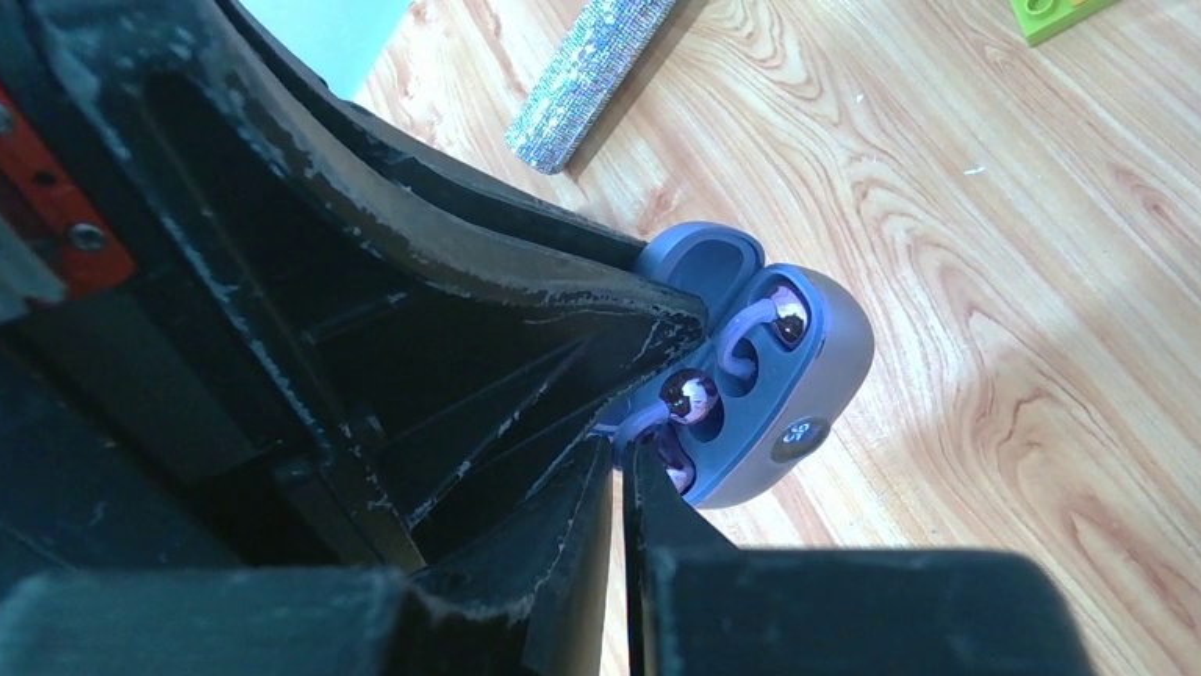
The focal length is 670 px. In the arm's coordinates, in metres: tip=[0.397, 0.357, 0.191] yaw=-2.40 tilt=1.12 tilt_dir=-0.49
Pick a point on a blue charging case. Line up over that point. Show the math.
Blue charging case: at (763, 431)
Where the gripper would land: (616, 452)
Gap right in the picture ≈ 0.030 m
Gap up in the picture ≈ 0.005 m
Picture right, in the arm's axes = (cos(yaw), sin(yaw)) = (cos(-2.40), sin(-2.40)) = (-0.737, -0.675)
Picture up, in the arm's axes = (-sin(yaw), cos(yaw)) = (0.675, -0.737)
Move = gap right × picture right + gap up × picture up = 0.030 × (-0.737, -0.675) + 0.005 × (0.675, -0.737) = (-0.019, -0.024) m
New position = tip + move = (0.397, 0.357) + (-0.019, -0.024) = (0.378, 0.333) m
Length of the move = √((-0.019)² + (-0.024)²) = 0.031 m
Lined up to begin with (within 0.02 m)? 0.031 ≥ 0.02, so no
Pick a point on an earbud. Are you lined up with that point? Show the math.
Earbud: at (781, 312)
Where the gripper would land: (616, 452)
Gap right in the picture ≈ 0.038 m
Gap up in the picture ≈ 0.028 m
Picture right, in the arm's axes = (cos(yaw), sin(yaw)) = (cos(-2.40), sin(-2.40)) = (-0.737, -0.675)
Picture up, in the arm's axes = (-sin(yaw), cos(yaw)) = (0.675, -0.737)
Move = gap right × picture right + gap up × picture up = 0.038 × (-0.737, -0.675) + 0.028 × (0.675, -0.737) = (-0.009, -0.046) m
New position = tip + move = (0.397, 0.357) + (-0.009, -0.046) = (0.388, 0.311) m
Length of the move = √((-0.009)² + (-0.046)²) = 0.047 m
Lined up (within 0.02 m)? 0.047 ≥ 0.02, so no
